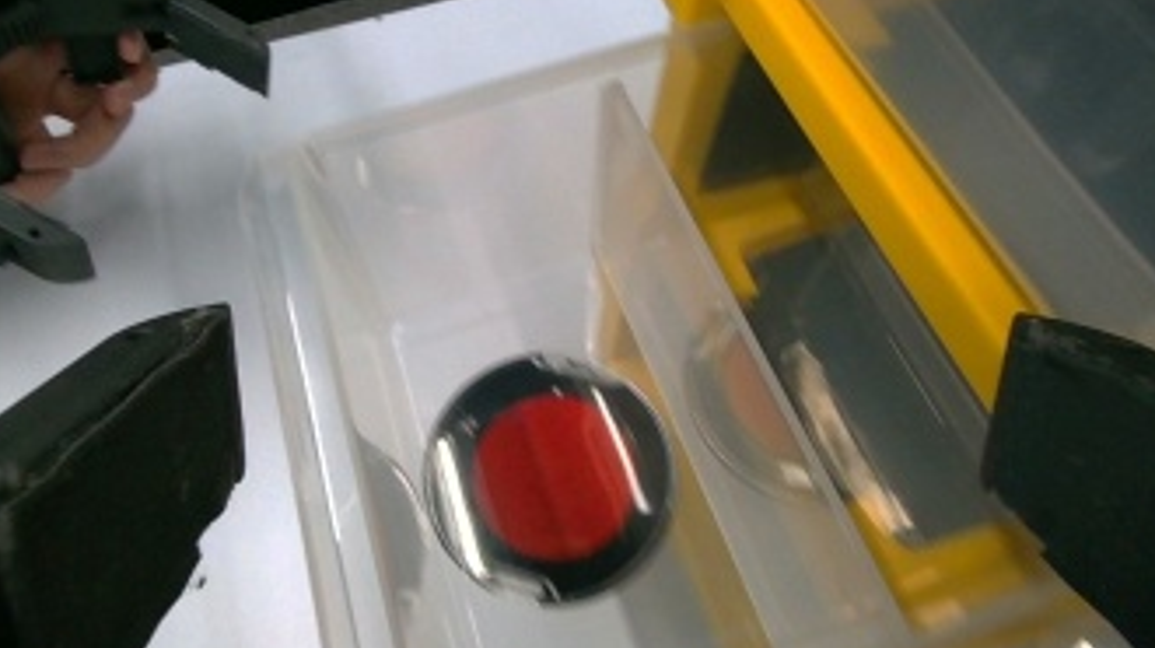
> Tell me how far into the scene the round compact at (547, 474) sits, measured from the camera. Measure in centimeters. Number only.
18.6
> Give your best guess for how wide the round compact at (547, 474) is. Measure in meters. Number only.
0.060
